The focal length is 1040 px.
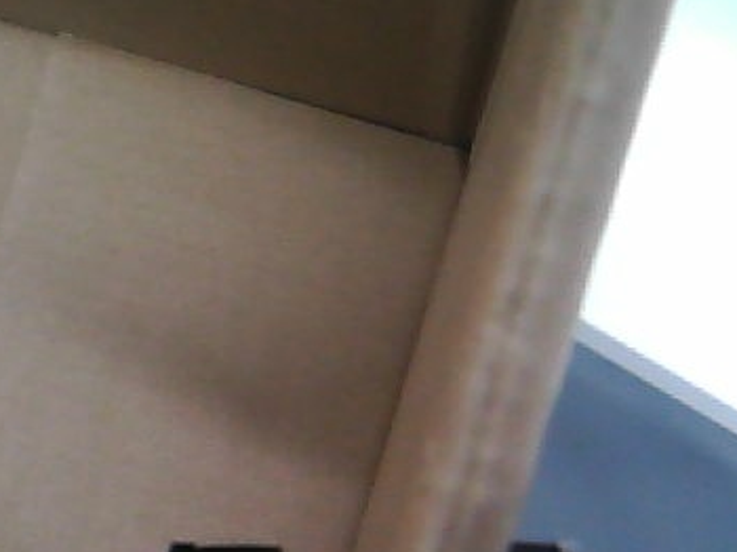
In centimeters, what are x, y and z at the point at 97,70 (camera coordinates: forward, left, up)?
(30.3, 7.8, 5.9)

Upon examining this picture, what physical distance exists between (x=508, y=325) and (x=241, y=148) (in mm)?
237

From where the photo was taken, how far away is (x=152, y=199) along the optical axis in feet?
0.975

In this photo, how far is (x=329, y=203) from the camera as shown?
296mm

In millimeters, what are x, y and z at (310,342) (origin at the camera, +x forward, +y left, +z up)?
(293, 16, -19)

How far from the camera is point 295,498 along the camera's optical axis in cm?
29.1

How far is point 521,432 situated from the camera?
6.9 centimetres

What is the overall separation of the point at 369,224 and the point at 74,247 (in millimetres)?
85

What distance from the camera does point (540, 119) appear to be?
0.238 ft

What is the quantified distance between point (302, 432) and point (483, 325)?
227 millimetres

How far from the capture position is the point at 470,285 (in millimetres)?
85

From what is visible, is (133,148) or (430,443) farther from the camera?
(133,148)

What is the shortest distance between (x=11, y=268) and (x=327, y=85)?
107 millimetres

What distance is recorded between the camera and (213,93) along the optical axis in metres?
0.300

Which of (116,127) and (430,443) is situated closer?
(430,443)

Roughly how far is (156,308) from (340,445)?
6.5 cm

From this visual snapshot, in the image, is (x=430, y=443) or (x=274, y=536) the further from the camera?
(x=274, y=536)

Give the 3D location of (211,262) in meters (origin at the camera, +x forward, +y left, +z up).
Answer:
(0.294, 0.044, 0.004)

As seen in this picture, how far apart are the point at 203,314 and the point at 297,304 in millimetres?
27

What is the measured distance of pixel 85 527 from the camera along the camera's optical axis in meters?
0.292

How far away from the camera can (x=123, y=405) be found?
29.2 cm
